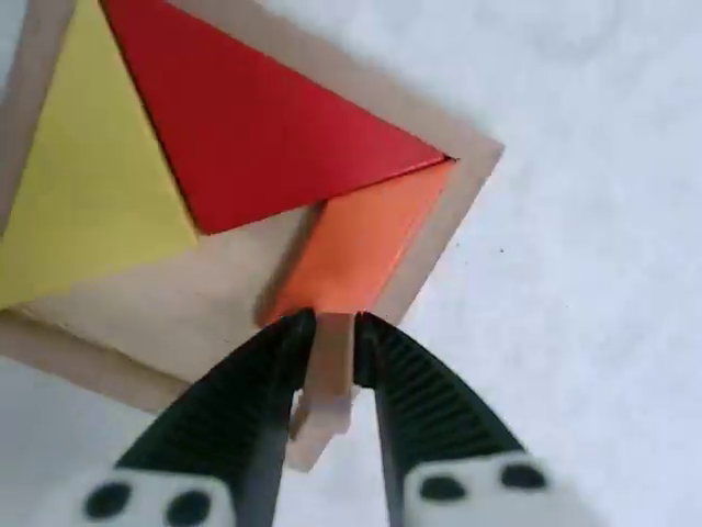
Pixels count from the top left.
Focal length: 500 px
The square wooden tray at [440, 226] — depth? Answer: 5.9 in
closer to camera: the surface at [542, 405] or the surface at [681, 43]? Answer: the surface at [681, 43]
Tell me: the surface at [580, 367] or the surface at [442, 193], which is nearer the camera? Answer: the surface at [442, 193]
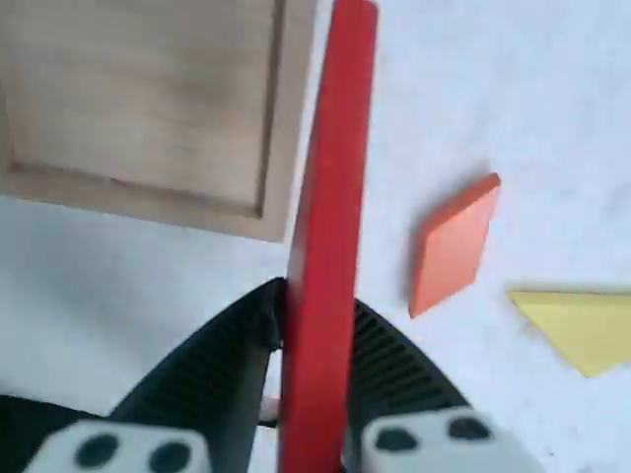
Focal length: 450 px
The surface at [84, 412] — depth? Answer: 11.5 in
closer to camera: the surface at [52, 395] or the wooden tray at [287, 118]? Answer: the wooden tray at [287, 118]
Tell me: the surface at [560, 87] or the surface at [567, 221], which is nearer the camera? Answer: the surface at [560, 87]
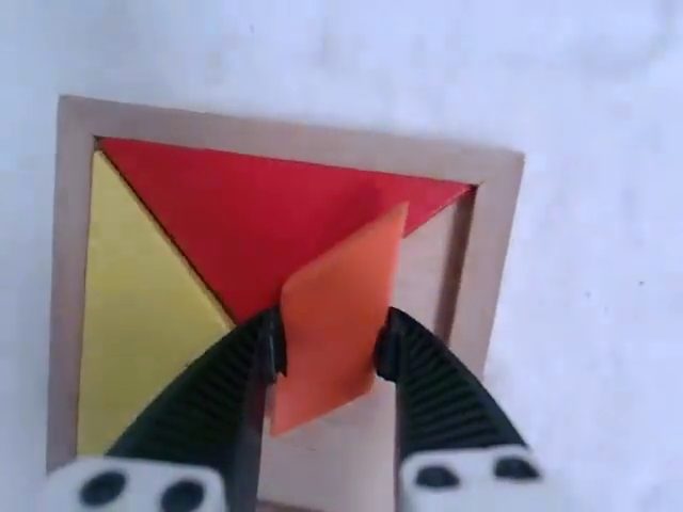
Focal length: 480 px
The tray at [289, 128] — depth? Answer: 5.5 in
closer to camera: the surface at [154, 438] or the yellow triangle at [140, 289]? Answer: the surface at [154, 438]
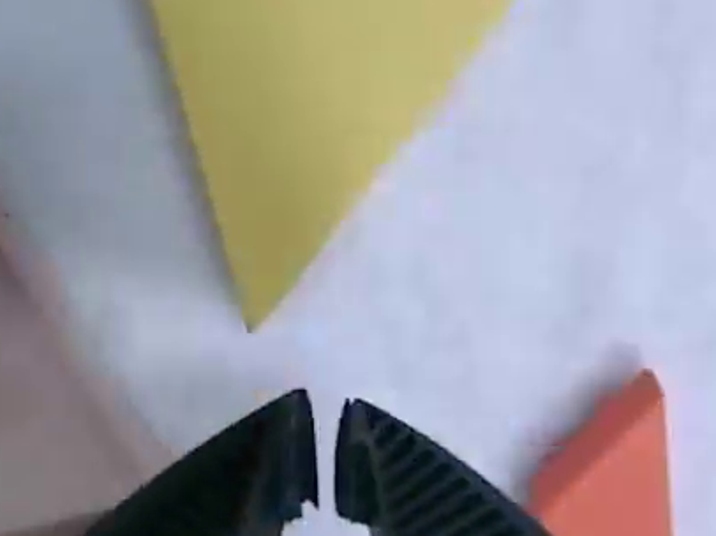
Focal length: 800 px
The surface at [25, 462] — depth? Answer: 6.7 in
